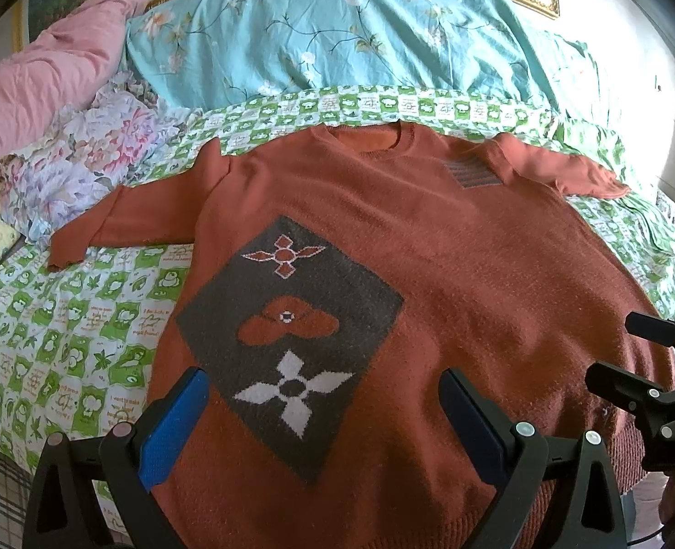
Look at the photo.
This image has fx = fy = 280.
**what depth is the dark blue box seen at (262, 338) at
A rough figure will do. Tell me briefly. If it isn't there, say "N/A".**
N/A

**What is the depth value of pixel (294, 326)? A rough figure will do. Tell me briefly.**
In camera coordinates, pixel (294, 326) has a depth of 19 centimeters.

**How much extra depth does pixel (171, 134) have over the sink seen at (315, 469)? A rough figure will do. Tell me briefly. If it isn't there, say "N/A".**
N/A

